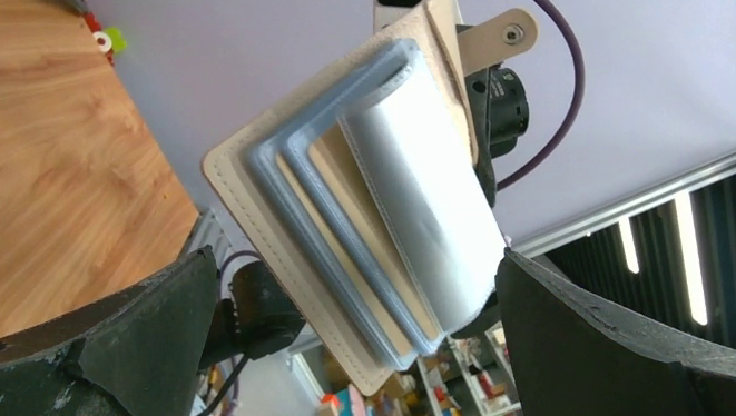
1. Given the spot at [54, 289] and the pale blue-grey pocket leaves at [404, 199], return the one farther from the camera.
spot at [54, 289]
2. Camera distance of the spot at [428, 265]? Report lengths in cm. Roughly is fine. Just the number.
16
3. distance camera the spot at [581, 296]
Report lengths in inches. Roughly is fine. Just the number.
4
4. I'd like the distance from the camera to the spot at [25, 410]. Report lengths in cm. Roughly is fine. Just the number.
6
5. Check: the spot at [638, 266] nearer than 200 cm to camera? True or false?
False
